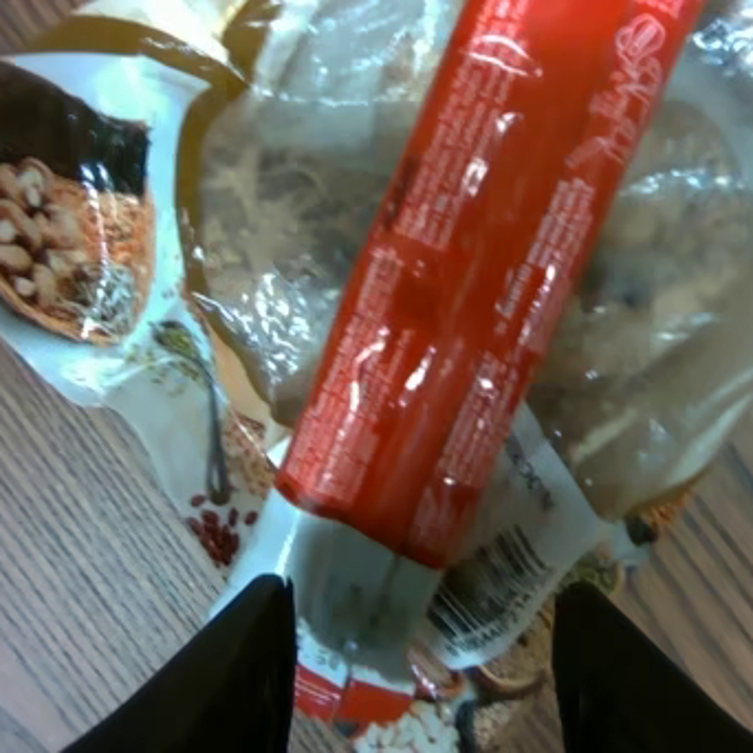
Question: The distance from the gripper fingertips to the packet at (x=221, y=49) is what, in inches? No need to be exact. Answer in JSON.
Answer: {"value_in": 4}

